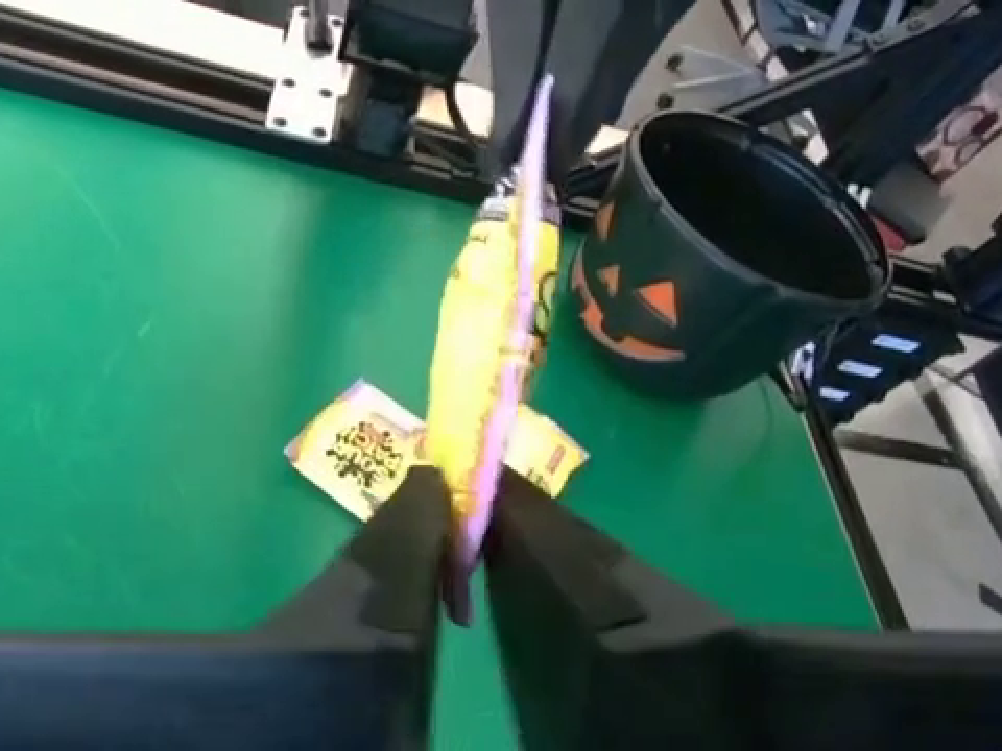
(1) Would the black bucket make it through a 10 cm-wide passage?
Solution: no
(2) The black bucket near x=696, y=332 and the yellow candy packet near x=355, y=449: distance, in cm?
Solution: 21.1 cm
